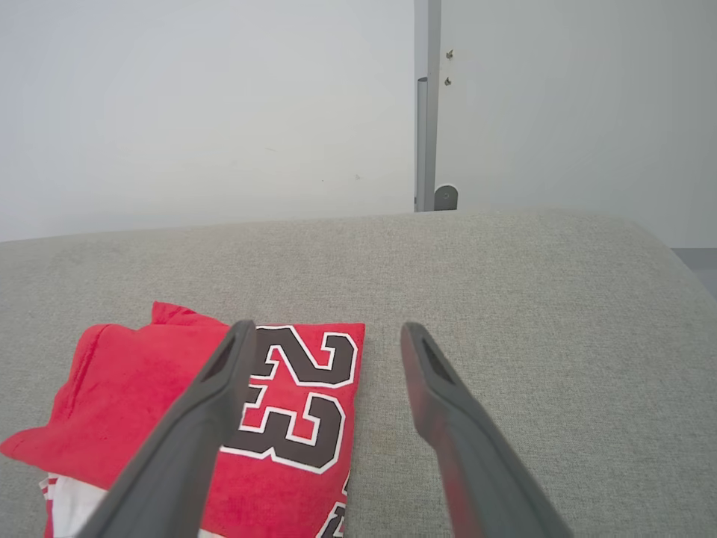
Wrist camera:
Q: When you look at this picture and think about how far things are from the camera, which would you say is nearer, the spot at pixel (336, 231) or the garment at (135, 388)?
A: the garment at (135, 388)
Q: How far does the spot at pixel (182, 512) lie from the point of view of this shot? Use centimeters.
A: 6.0 cm
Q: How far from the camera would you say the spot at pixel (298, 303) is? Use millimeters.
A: 346 mm
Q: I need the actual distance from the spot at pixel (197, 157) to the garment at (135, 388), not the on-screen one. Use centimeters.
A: 52.7 cm
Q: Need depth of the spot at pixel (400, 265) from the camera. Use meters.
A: 0.383 m
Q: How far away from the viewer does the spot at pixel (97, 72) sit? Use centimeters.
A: 57.2 cm
